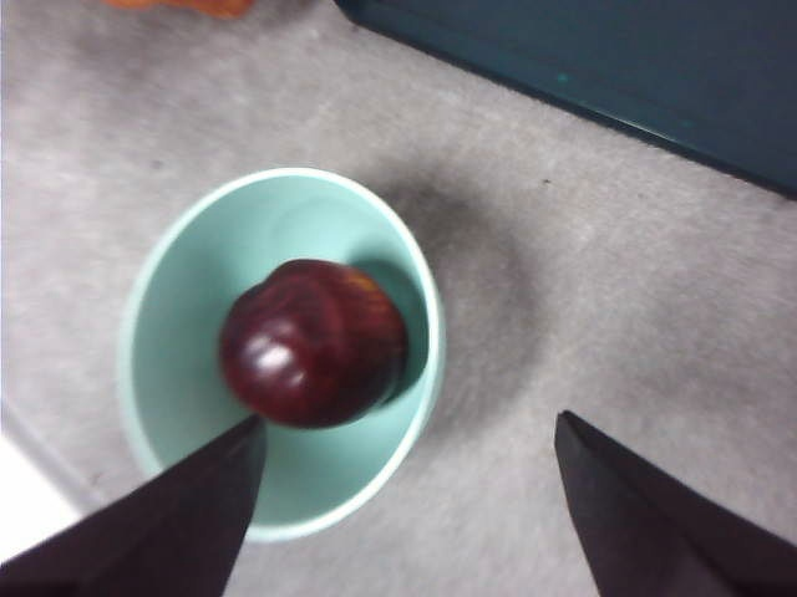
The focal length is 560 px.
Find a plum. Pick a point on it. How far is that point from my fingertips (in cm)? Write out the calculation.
Where the fingertips would meet: at (412, 431), depth ≈ 12.3 cm
Plum: at (314, 345), depth ≈ 17.1 cm
Forward = object depth − fingertip depth = 17.1 − 12.3 = 4.8 cm
Right of the fingertips ≈ -3.0 cm
Down from the fingertips ≈ -1.5 cm
Total distance = √(forward² + right² + down²) = √(4.8² + (-3.0)² + (-1.5)²) = 5.9 cm
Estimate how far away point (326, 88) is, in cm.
26.0
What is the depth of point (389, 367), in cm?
18.8
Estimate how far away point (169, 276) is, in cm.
19.7
